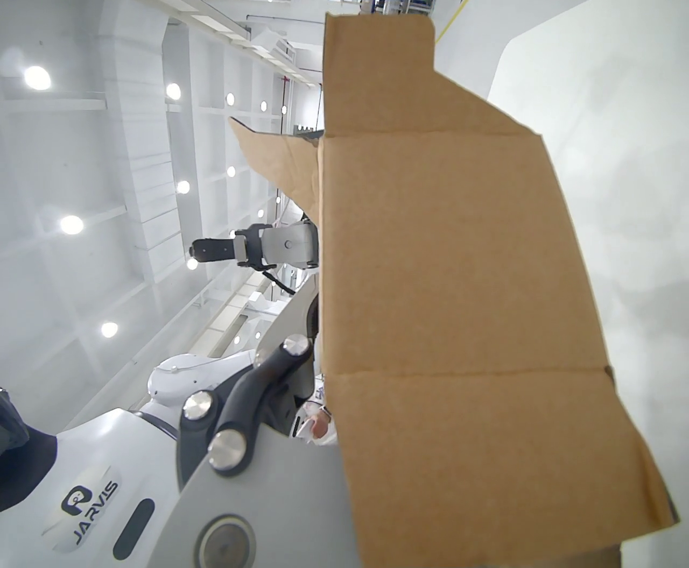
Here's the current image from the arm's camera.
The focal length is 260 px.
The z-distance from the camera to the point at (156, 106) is 3.8 m.
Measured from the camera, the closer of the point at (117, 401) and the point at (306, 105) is the point at (117, 401).
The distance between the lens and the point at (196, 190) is 4.7 m.
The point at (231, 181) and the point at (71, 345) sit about 3.9 m from each other.
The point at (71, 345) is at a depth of 3.3 m.
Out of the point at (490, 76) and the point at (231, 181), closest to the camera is the point at (490, 76).
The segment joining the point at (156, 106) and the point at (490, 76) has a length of 4.6 m.
